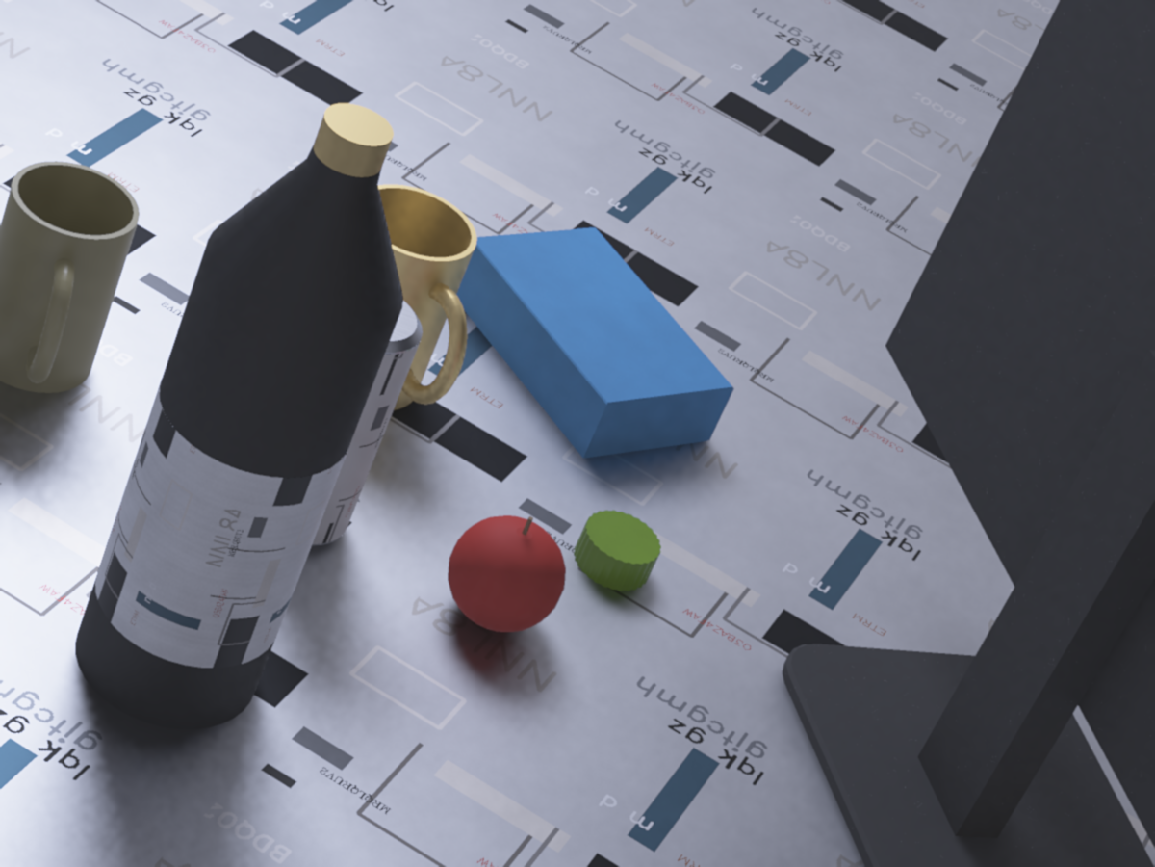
Given the bottle at (246, 436) and the mug at (60, 272), the farther one from the lens is the mug.
The z-distance from the camera to the box at (592, 342) is 1.66 meters.
In camera coordinates, the cap at (617, 550) has a depth of 1.56 meters.
The z-distance from the camera to the spot at (117, 460) is 1.51 meters.
The spot at (849, 725) has a depth from the camera of 1.53 meters.
By my estimate, the spot at (745, 64) is 2.08 meters from the camera.
The range from the camera to the spot at (119, 552) is 1.34 meters.
